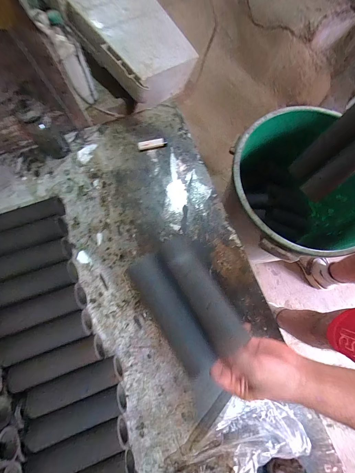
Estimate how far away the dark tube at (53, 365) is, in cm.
46.2
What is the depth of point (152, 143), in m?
0.598
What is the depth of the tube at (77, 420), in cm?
44.4
